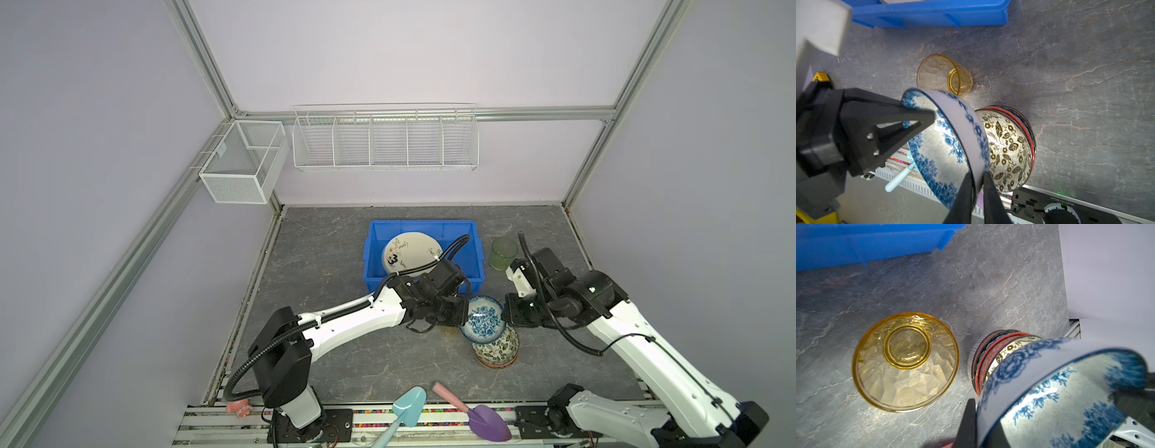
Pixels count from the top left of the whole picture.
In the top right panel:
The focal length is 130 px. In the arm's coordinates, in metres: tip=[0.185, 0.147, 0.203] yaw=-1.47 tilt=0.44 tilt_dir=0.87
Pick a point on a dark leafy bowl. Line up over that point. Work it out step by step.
Dark leafy bowl: pixel (1008, 145)
Where the gripper would land: (997, 132)
Gap right in the image ≈ 0.016 m
Gap up in the image ≈ -0.020 m
Image right, in the arm's axes = (cos(yaw), sin(yaw)) = (cos(-1.47), sin(-1.47)) = (0.101, -0.995)
Image up, in the arm's axes = (-sin(yaw), cos(yaw)) = (0.995, 0.101)
Move = gap right * image right + gap up * image up = 0.016 * (0.101, -0.995) + (-0.020) * (0.995, 0.101) = (-0.018, -0.018) m
Target = tip + move = (0.185, 0.147) + (-0.018, -0.018) = (0.167, 0.129) m
Distance to move = sqrt((-0.018)^2 + (-0.018)^2) = 0.025 m
Lined up before moving (within 0.02 m)? 0.025 >= 0.02, so no
